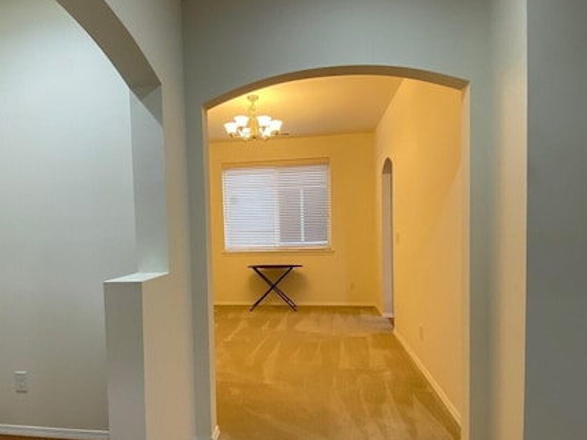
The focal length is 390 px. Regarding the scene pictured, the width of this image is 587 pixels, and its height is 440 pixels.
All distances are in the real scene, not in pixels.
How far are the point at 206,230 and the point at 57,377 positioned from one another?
1.34 metres

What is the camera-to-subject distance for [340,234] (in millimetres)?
6436

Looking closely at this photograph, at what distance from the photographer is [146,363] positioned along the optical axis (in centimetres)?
159

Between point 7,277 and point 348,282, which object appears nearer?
point 7,277

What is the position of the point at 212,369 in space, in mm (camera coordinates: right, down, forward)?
(-488, 893, 2244)

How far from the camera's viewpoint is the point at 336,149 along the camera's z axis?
21.0ft

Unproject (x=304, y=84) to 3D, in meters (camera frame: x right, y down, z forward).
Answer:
(0.09, -1.31, 3.98)

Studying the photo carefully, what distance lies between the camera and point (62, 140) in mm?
2331

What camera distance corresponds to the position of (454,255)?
8.57 ft

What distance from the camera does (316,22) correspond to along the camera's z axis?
222 cm

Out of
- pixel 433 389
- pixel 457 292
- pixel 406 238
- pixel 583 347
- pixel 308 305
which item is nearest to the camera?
pixel 583 347

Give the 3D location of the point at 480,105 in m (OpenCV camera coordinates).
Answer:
(0.95, -0.58, 2.15)

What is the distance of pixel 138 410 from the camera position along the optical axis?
1559 millimetres

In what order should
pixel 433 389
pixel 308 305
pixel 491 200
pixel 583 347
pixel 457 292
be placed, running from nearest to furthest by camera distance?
pixel 583 347
pixel 491 200
pixel 457 292
pixel 433 389
pixel 308 305

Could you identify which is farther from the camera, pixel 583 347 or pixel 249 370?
pixel 249 370

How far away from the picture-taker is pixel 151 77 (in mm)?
1888

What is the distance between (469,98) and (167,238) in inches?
67.6

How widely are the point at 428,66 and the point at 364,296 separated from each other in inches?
186

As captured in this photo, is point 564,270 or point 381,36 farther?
point 381,36

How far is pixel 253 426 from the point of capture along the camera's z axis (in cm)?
243

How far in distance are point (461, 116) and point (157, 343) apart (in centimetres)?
203

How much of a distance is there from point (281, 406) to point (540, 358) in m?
1.71

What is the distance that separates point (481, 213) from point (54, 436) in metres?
2.85
